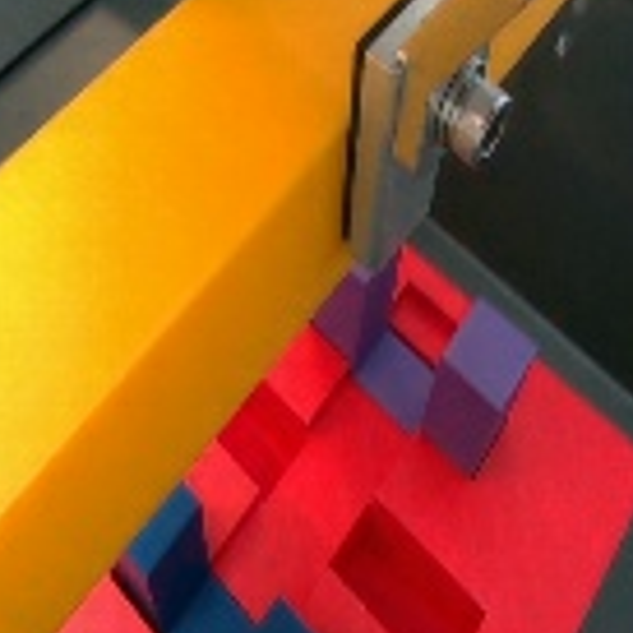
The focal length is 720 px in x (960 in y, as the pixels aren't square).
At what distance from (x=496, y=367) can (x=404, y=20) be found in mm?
211

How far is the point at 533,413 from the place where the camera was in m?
0.362

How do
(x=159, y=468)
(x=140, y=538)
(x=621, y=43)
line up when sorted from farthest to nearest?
1. (x=621, y=43)
2. (x=140, y=538)
3. (x=159, y=468)

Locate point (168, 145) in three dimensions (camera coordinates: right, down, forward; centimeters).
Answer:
(-2.4, -2.0, 11.3)

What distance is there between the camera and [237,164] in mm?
112

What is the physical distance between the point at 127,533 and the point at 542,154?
12.44 inches

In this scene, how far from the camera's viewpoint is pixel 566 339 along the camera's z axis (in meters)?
0.441

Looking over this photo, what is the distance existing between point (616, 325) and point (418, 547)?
0.157m

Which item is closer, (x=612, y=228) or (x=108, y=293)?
(x=108, y=293)

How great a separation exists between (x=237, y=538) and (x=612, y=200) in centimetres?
22.1

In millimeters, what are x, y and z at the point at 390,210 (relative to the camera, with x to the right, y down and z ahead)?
(13, -14, 127)

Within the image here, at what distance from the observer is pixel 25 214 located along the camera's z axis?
0.106 m

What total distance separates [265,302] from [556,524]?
0.852 ft

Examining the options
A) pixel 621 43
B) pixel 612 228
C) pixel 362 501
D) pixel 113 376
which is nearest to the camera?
pixel 113 376

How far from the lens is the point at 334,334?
35.9cm

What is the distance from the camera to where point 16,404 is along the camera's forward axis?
0.299ft

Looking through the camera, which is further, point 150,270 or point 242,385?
point 242,385

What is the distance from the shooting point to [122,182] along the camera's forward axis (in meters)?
0.109

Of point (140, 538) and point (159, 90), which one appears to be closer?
point (159, 90)

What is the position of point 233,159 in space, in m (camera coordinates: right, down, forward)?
(-0.013, -0.018, 0.112)

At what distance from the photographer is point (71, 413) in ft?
0.299

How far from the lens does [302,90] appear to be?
0.120 metres

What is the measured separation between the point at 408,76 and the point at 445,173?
338 mm
